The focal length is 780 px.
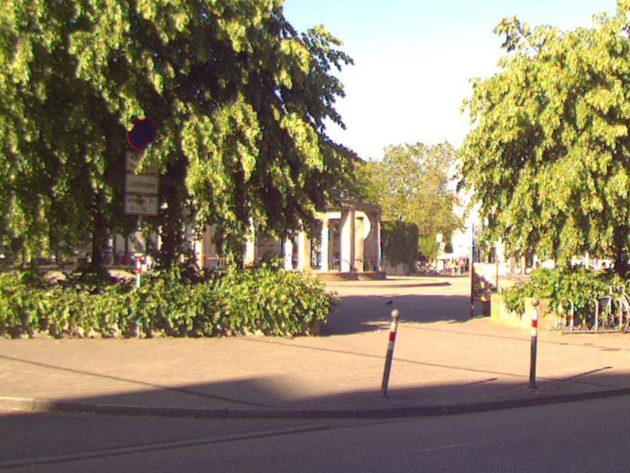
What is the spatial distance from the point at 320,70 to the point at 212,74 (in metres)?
2.31

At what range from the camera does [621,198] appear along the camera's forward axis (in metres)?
15.1

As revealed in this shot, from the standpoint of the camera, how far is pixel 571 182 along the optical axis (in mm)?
15384

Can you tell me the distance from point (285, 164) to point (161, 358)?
4.53 meters

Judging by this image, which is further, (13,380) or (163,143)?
(163,143)

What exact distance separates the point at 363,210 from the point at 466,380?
27551 mm

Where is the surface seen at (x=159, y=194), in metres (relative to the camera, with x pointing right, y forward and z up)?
(-2.78, 14.78, 0.73)

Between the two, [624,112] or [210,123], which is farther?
[624,112]

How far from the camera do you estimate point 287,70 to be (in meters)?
14.6

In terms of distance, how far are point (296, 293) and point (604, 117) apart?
23.1 ft

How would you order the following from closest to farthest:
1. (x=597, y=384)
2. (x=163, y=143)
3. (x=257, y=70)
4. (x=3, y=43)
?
(x=597, y=384) < (x=3, y=43) < (x=163, y=143) < (x=257, y=70)

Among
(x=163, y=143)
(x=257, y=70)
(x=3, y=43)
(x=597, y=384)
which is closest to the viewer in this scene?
(x=597, y=384)

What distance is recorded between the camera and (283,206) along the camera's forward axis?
14.9 meters

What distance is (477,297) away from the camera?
18.6 meters

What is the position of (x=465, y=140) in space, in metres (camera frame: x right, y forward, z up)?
(3.33, 16.87, 2.03)

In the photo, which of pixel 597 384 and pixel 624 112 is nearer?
pixel 597 384

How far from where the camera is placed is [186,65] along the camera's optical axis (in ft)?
46.0

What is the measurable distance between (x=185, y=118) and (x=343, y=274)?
867 inches

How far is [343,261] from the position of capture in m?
35.2

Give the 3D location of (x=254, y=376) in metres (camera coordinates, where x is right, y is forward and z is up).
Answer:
(-0.71, 9.62, -1.64)

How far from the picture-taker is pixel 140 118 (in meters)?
14.2

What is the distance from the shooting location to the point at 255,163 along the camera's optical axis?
13952 mm

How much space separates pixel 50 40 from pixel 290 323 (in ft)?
19.8
